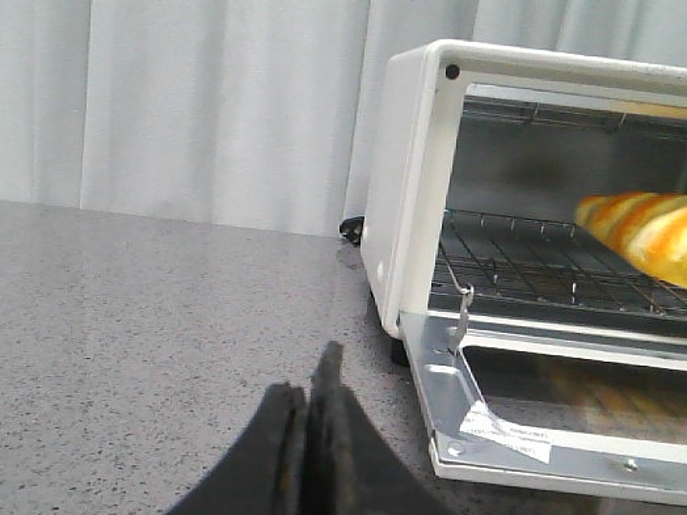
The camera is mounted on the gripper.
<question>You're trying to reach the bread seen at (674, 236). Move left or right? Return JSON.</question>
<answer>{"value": "right"}</answer>
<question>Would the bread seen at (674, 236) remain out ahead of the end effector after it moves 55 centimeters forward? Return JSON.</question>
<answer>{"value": false}</answer>
